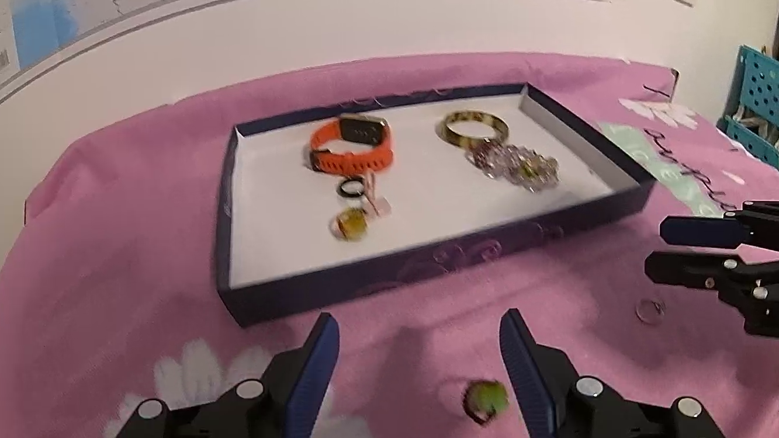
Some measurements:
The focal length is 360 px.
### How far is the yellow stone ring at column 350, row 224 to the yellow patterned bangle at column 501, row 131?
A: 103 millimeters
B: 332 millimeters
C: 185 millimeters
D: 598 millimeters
C

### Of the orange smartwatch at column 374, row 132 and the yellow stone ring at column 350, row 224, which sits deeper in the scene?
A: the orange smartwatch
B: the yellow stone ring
A

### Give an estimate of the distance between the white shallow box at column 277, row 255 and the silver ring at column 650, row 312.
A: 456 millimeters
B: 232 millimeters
B

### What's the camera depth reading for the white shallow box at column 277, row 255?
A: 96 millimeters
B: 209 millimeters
B

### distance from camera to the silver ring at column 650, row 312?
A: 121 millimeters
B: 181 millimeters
B

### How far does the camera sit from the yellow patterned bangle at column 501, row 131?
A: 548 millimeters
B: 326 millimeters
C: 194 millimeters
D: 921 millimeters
B

